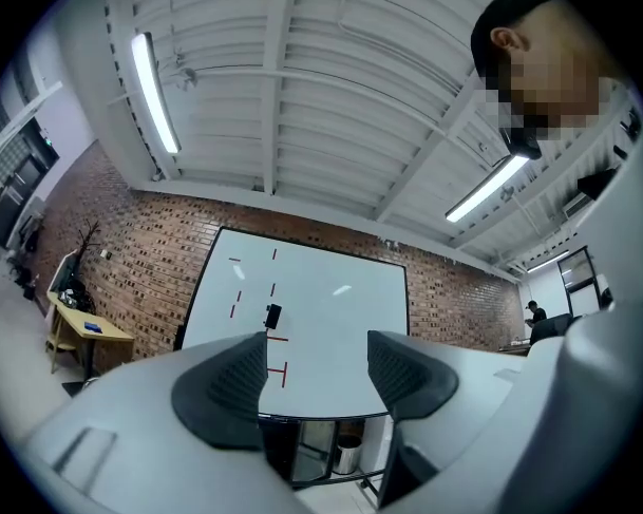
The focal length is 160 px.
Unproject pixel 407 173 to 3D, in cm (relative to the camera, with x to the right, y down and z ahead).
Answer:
(96.5, -94.1, 156.0)

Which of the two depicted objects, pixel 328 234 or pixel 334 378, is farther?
pixel 328 234

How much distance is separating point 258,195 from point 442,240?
3145 millimetres

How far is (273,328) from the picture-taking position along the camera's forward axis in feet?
2.253

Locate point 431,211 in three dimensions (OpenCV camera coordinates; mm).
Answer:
(1631, -676, 2063)

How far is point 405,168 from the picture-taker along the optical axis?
61.68 inches

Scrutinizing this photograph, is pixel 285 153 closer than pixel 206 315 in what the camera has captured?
No

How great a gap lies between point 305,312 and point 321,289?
146 millimetres

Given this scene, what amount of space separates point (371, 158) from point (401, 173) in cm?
42.1

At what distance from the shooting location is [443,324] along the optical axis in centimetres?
173.1

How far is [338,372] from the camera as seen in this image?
665mm

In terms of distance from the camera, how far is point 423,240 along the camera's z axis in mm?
2282

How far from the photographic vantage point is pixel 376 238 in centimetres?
203.2

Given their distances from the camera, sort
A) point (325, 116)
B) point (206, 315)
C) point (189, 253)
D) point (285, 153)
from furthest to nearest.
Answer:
point (285, 153)
point (189, 253)
point (325, 116)
point (206, 315)

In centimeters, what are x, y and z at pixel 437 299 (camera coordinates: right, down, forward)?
(158.9, 57.5, 187.2)

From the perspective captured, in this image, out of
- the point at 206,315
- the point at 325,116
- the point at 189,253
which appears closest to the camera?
the point at 206,315

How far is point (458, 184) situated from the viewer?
5.113ft

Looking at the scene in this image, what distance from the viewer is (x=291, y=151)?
1564 mm

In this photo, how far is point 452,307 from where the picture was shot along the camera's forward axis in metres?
1.882

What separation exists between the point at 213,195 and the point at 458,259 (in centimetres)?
397.9

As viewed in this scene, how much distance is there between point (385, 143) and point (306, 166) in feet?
2.985

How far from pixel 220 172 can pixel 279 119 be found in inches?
45.55

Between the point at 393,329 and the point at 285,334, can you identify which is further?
the point at 393,329
